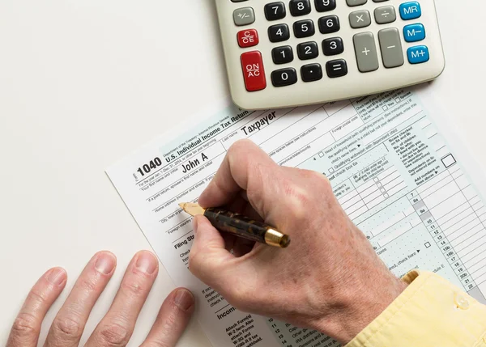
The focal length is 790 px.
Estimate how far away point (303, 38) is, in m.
0.561
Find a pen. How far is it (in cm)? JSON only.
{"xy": [239, 225], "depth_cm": 50.5}
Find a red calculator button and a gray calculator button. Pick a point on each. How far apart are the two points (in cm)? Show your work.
Red calculator button: pixel (253, 71), depth ≈ 56.3 cm
Gray calculator button: pixel (365, 52), depth ≈ 56.1 cm
Difference across the image ≈ 8.1 cm
Depth difference = 56.3 - 56.1 = 0.2 cm
Total distance = sqrt(difference across the image^2 + depth difference^2) = sqrt(8.1^2 + 0.2^2) = 8.1 cm
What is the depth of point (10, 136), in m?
0.581
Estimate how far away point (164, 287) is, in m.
0.582
